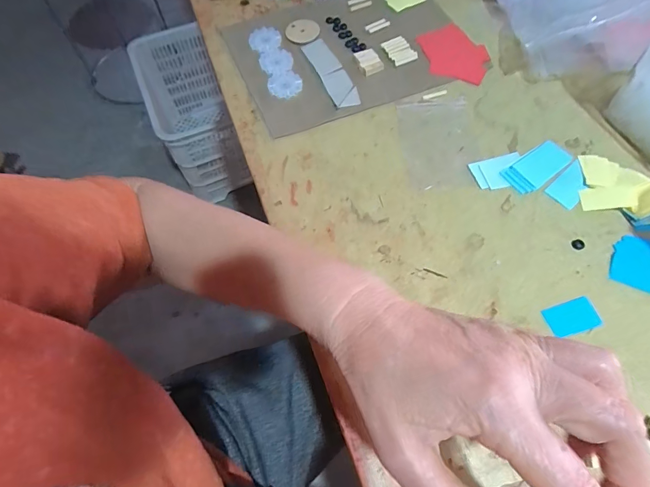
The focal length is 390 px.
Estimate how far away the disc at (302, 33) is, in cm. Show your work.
Edge pixels: (284, 32), (320, 32)
Real span ≈ 4.5 cm
Span in the image = 320 - 284 = 36 px
Distance from the camera = focal length × real span / span in the image = 390 × 4.5 / 36 = 48.8 cm
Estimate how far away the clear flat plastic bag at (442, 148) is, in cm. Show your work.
Edge pixels: (437, 99), (437, 187)
Real span ≈ 9.4 cm
Span in the image = 187 - 99 = 88 px
Distance from the camera = focal length × real span / span in the image = 390 × 9.4 / 88 = 41.7 cm
